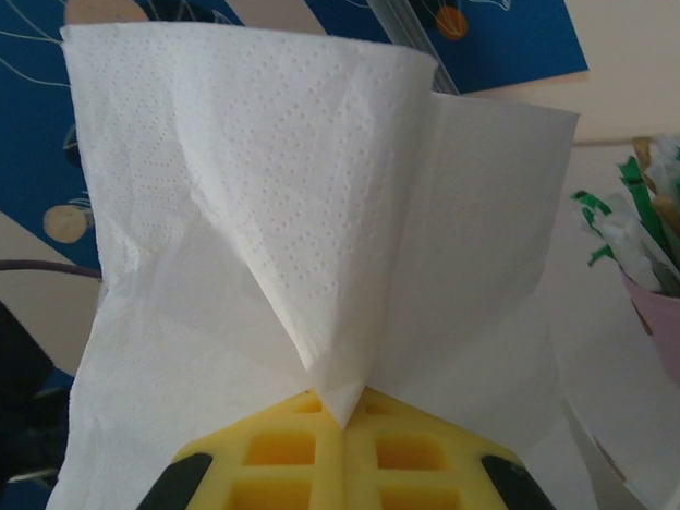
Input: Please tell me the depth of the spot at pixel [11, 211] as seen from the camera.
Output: 52.6 centimeters or so.
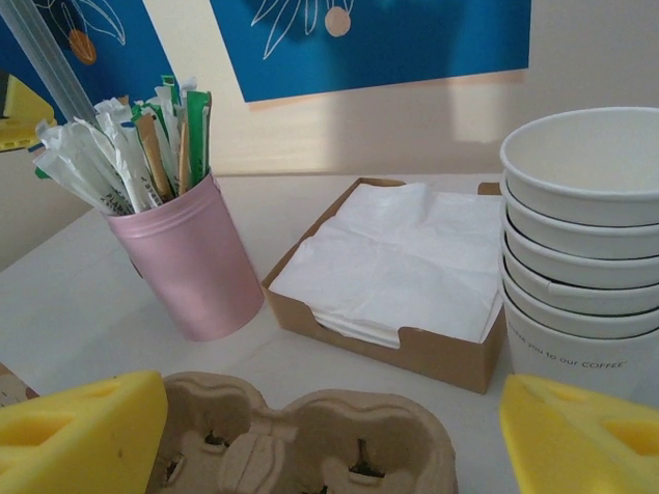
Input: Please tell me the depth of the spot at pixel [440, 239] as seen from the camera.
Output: 39.1 centimeters or so.
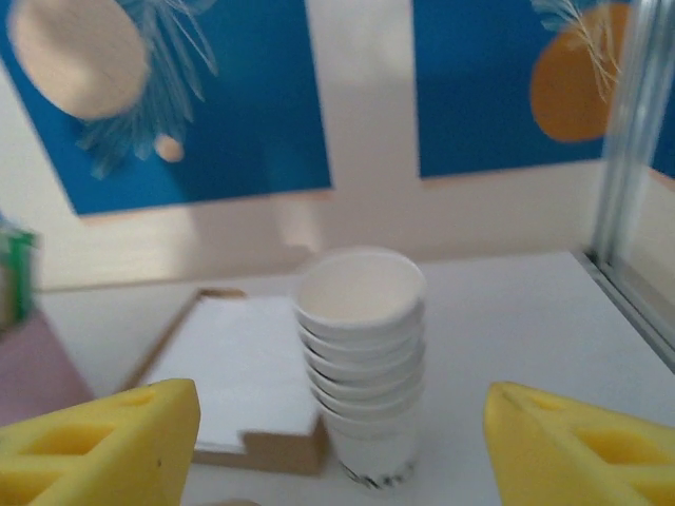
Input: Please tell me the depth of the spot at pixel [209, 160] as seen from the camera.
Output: 59.9 centimeters or so.
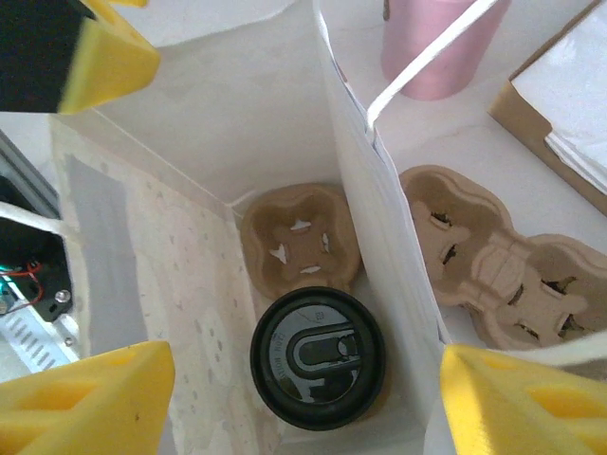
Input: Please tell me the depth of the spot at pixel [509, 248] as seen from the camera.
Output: 29.8 centimeters or so.
